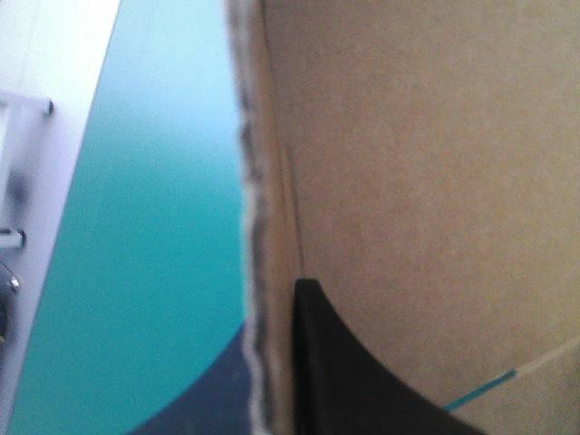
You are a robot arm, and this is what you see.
**Question:** If I'm looking through this camera, how far away is the spot at pixel (x=314, y=314)?
**Answer:** 9.5 centimetres.

**Question:** The spot at pixel (x=312, y=363) is how far from the camera?
**Answer:** 7.9 centimetres.

**Question:** What distance separates the spot at pixel (x=228, y=362) from the camera?
**Answer:** 7.9 centimetres.

**Question:** Depth to the spot at pixel (x=334, y=337), please.
**Answer:** 8.7 centimetres.

